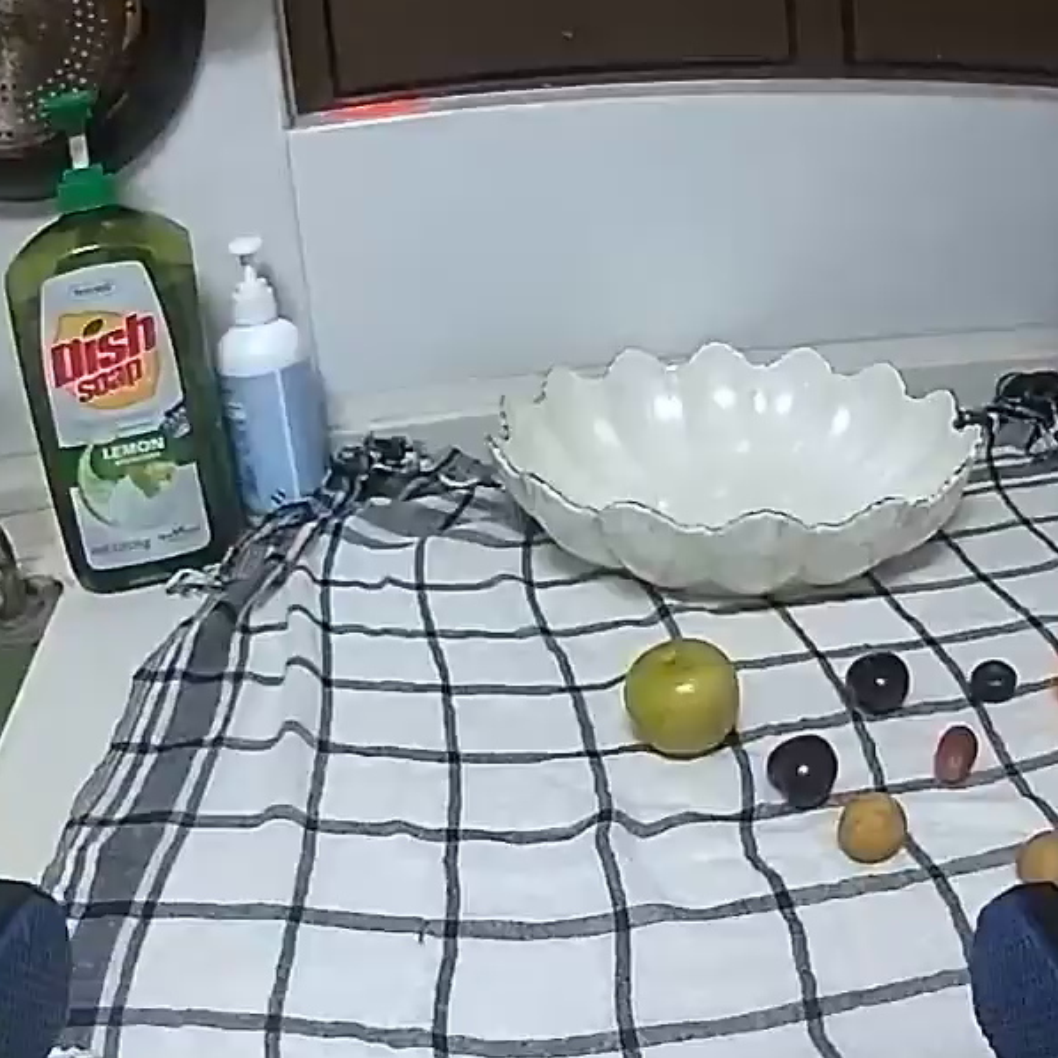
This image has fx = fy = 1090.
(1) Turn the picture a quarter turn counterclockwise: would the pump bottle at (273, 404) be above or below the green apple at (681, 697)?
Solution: below
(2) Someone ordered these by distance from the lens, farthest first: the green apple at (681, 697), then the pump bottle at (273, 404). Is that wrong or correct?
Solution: wrong
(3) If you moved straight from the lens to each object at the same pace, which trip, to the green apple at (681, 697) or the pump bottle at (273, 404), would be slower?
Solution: the pump bottle
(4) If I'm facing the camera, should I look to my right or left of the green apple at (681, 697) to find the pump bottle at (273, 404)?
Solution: right
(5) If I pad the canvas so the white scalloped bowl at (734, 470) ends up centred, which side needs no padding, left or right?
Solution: left
